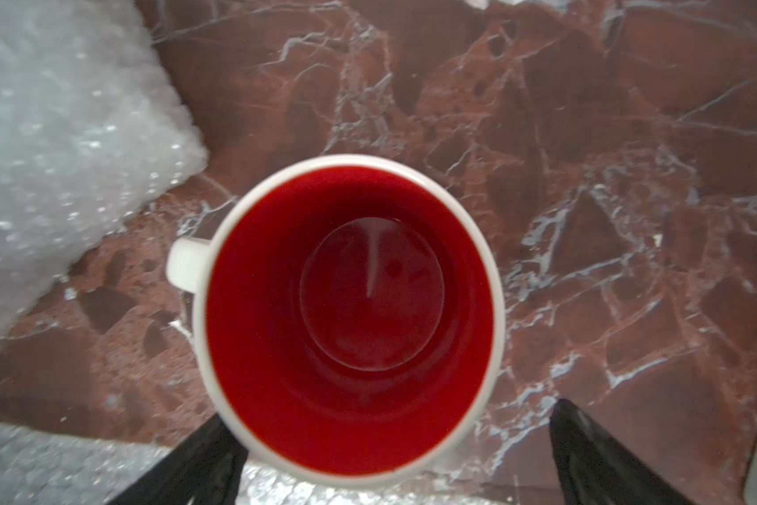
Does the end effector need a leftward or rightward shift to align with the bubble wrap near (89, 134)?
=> left
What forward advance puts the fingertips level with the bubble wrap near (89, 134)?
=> Roughly 42 mm.
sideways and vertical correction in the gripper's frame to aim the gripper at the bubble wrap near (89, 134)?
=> Left: 105 mm, up: 73 mm.
